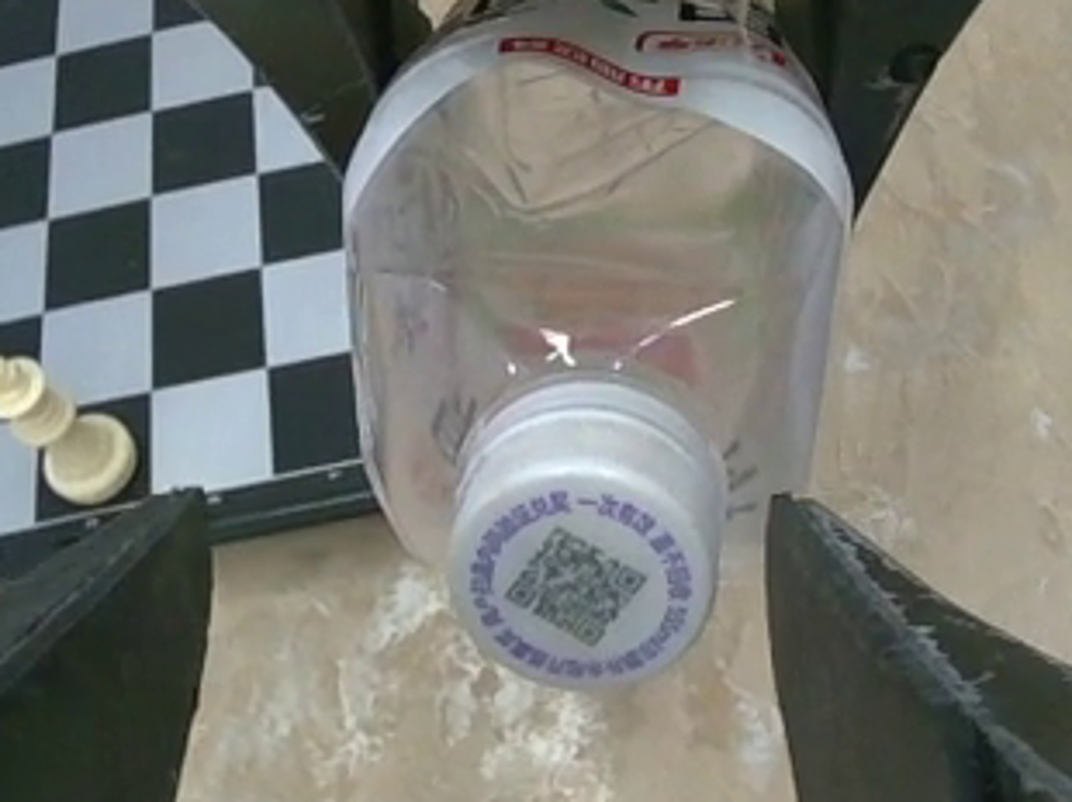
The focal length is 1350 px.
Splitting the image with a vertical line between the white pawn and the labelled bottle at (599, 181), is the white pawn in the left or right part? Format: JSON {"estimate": "left"}
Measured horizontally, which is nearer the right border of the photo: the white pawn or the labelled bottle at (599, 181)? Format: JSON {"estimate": "the labelled bottle"}
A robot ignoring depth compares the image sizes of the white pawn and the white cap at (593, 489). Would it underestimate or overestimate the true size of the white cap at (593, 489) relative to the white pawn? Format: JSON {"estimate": "overestimate"}
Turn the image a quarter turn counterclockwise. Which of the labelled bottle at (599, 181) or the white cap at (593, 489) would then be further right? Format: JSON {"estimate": "the white cap"}
